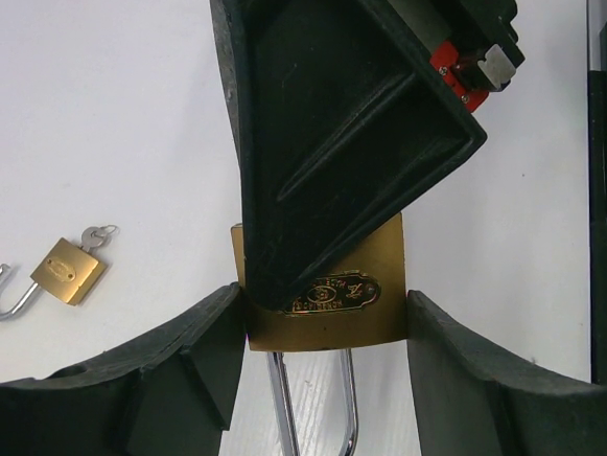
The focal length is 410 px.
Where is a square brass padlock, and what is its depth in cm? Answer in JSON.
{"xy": [68, 272], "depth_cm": 31.7}
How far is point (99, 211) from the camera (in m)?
0.351
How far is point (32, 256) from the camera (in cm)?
34.2
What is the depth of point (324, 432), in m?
0.276
